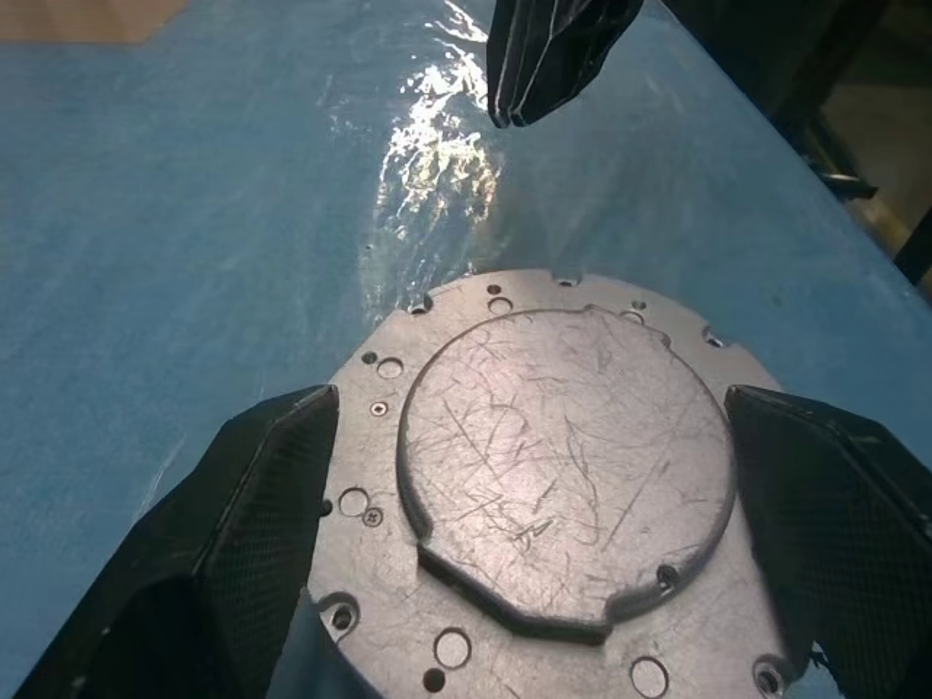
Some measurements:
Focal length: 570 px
Input: Judging by the image, how wide do you think the lid is?
Output: 5.6 centimeters.
